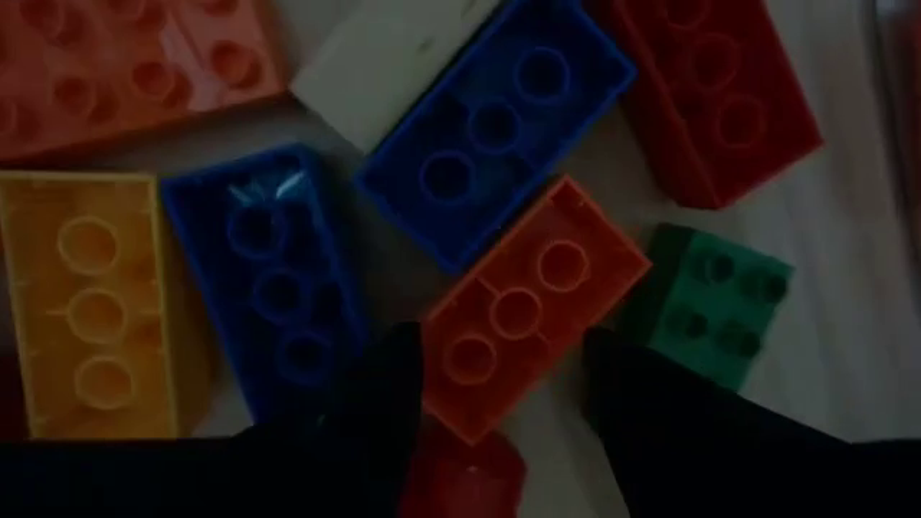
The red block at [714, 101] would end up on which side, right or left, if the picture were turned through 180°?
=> left
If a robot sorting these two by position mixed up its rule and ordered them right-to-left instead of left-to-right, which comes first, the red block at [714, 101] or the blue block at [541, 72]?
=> the red block
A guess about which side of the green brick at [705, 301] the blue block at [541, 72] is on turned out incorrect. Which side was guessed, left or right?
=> right
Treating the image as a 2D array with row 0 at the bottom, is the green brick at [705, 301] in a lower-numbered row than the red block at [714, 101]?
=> yes
